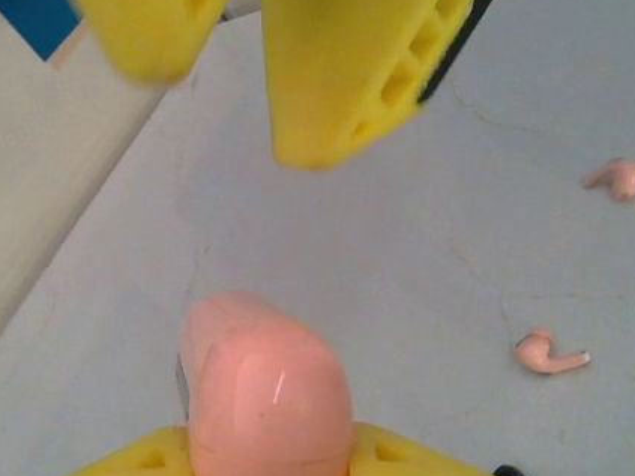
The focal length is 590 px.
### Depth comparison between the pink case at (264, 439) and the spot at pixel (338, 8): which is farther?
The spot at pixel (338, 8).

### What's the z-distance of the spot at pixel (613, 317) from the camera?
About 30.1 centimetres.

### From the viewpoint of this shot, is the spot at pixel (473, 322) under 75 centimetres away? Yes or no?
Yes.

